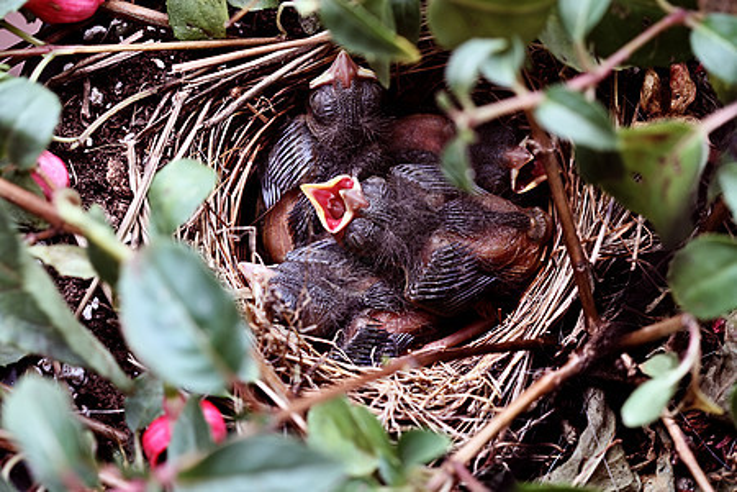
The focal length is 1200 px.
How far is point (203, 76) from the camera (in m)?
0.344
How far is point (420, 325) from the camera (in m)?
0.361
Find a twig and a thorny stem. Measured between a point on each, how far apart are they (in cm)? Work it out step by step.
Twig: at (403, 366), depth ≈ 24.7 cm
Thorny stem: at (572, 82), depth ≈ 22.2 cm
Offset in the image plane ≈ 6.3 cm
Depth offset = 24.7 - 22.2 = 2.5 cm
Distance = √(offset in the image plane² + depth offset²) = √(6.3² + 2.5²) = 6.8 cm
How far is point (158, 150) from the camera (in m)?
0.334
